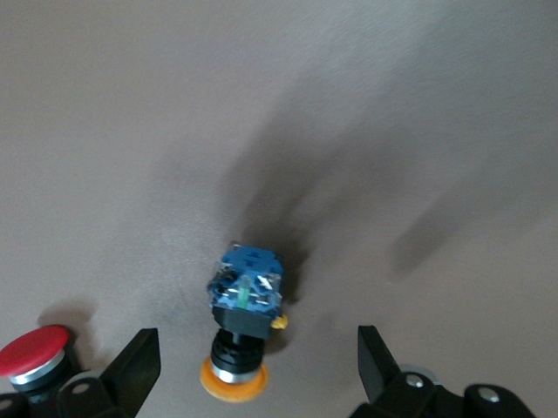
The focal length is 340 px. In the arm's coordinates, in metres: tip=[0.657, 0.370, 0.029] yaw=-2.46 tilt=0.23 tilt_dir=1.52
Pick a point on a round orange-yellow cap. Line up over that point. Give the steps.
Round orange-yellow cap: pixel (232, 387)
Spot straight below the gripper: (261, 326)
Offset right in the picture ≈ -0.016 m
Offset up in the picture ≈ -0.037 m
Picture right, in the arm's axes = (cos(yaw), sin(yaw)) = (cos(-2.46), sin(-2.46)) = (-0.777, -0.630)
Picture up, in the arm's axes = (-sin(yaw), cos(yaw)) = (0.630, -0.777)
Move = offset right × picture right + offset up × picture up = -0.016 × (-0.777, -0.630) + (-0.037) × (0.630, -0.777) = (-0.011, 0.039) m
Goal = tip + move = (0.657, 0.370) + (-0.011, 0.039) = (0.646, 0.409) m
Distance to move = √((-0.011)² + 0.039²) = 0.041 m
Lined up already (within 0.02 m)? 0.041 ≥ 0.02, so no
